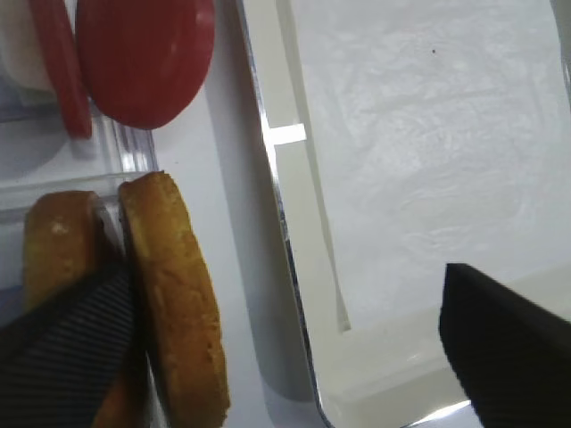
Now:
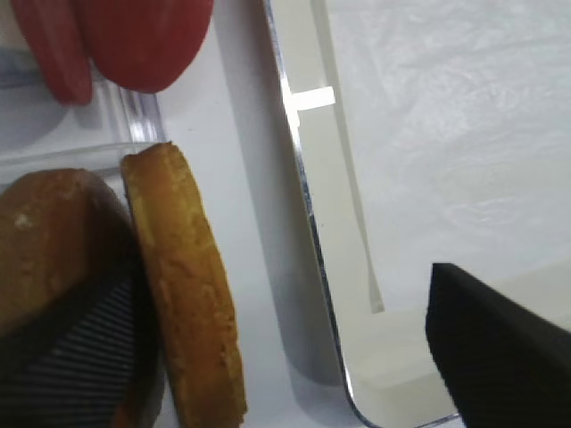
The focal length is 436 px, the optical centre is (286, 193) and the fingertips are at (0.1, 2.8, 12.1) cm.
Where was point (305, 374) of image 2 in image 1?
[277, 391]
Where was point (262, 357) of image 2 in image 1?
[238, 374]
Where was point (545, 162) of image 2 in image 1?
[486, 196]
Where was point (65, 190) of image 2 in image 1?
[85, 206]
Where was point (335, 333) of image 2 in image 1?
[307, 348]
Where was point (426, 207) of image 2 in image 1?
[386, 234]
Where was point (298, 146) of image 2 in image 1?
[275, 178]
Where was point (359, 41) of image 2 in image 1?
[328, 89]
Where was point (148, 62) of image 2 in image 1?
[150, 101]
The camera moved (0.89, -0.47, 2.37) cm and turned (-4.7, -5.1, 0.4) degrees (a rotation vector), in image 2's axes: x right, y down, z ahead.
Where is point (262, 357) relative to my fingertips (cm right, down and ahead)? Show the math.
Match in image 1: (238, 374)
Lens distortion: small
Corrected for the turn = (238, 374) rotated by (4.7, 5.1, -0.4) degrees = (279, 333)
Shift in y = 333 − 357 = -24 px
Pixels from centre = 333 − 193 = 140 px
Depth = (focal length × move down − pixels from centre × move ahead) ÷ shift = (436 × (-0.47) − 140 × 2.37) ÷ (-24) = (-204.92 − 331.8) ÷ (-24) = -536.72 ÷ (-24) = 22.4 cm
Right of the camera = (x − centre x) × depth ÷ focal length = (262 − 286) × 22.4 ÷ 436 = -1.2 cm
Down from the camera = (y − centre y) × depth ÷ focal length = (357 − 193) × 22.4 ÷ 436 = 8.4 cm
Offset = (right, down, depth) − fingertips = (-1.2, 8.4, 22.4) − (0.1, 2.8, 12.1) = (-1.3, 5.6, 10.3) cm
Would closing now pinch that exact spot? no
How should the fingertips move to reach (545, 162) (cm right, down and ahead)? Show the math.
Match in image 1: (486, 196)
Lens distortion: small
Corrected for the turn = (486, 196) rotated by (4.7, 5.1, -0.4) degrees = (536, 158)
Shift in x = 536 − 545 = -9 px, too small to triangulate
Depth ≈ 24.9 cm
Right of the camera ≈ 14.6 cm
Down from the camera ≈ -1.7 cm
Offset = (right, down, depth) − fingertips = (14.6, -1.7, 24.9) − (0.1, 2.8, 12.1) = (14.5, -4.5, 12.8) cm
Would closing now pinch that exact spot? no
